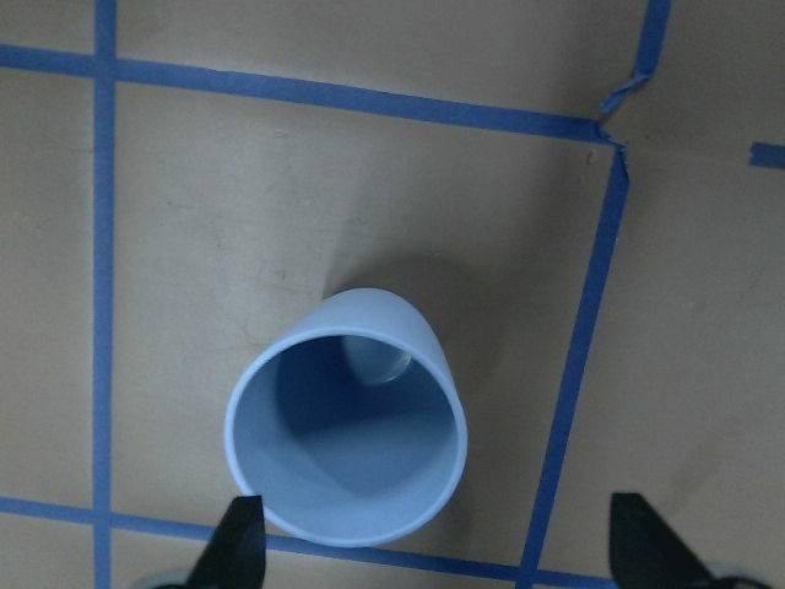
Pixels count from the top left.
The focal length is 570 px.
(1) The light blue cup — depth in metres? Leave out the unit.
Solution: 0.258
